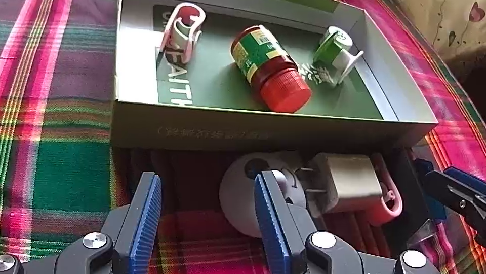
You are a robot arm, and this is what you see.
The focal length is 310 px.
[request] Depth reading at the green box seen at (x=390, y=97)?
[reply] 0.255m
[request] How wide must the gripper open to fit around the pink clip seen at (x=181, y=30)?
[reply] 0.023m
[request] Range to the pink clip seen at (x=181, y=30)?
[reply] 0.208m
